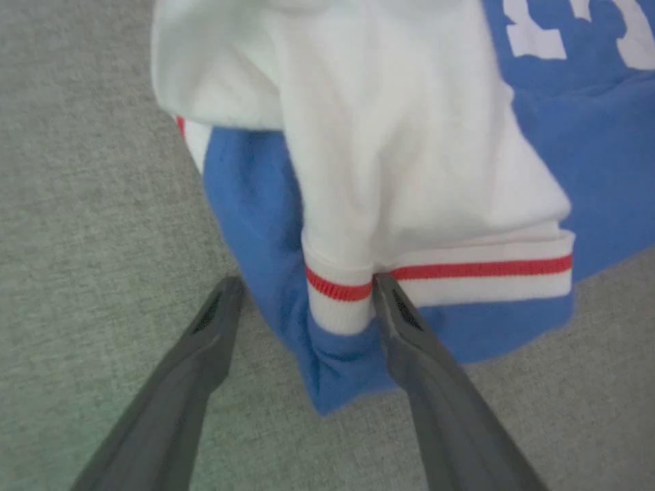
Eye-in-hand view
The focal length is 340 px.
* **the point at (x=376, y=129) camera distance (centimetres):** 8.4
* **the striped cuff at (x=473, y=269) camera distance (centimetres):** 10.2
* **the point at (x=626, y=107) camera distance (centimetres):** 12.9
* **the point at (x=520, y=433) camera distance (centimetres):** 11.8
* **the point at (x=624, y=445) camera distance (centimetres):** 13.1
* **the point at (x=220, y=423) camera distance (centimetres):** 9.5
